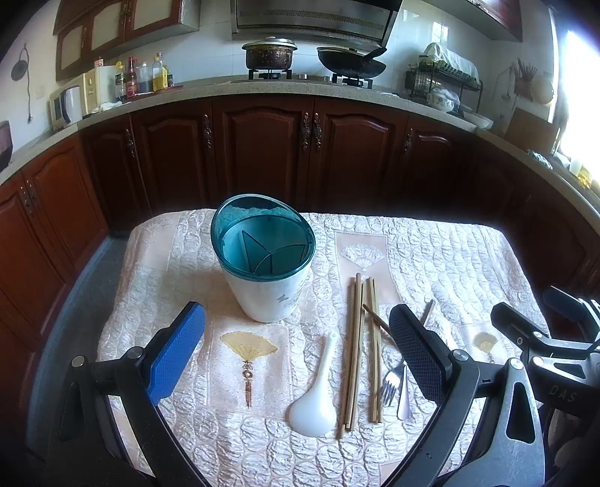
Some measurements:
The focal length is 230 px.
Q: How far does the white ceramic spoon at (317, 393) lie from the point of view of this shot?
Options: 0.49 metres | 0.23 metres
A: 0.23 metres
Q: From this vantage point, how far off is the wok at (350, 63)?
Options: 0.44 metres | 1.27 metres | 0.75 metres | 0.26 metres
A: 0.75 metres
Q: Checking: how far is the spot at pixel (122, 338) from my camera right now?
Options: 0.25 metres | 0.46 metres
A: 0.25 metres
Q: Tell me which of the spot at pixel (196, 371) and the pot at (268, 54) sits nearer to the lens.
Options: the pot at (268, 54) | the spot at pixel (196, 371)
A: the spot at pixel (196, 371)
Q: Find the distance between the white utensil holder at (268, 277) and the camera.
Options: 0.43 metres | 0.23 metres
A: 0.23 metres
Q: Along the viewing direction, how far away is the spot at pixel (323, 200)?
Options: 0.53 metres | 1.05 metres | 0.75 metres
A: 1.05 metres
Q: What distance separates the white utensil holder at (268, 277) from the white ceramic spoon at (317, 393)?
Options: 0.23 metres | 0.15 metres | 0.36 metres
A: 0.15 metres
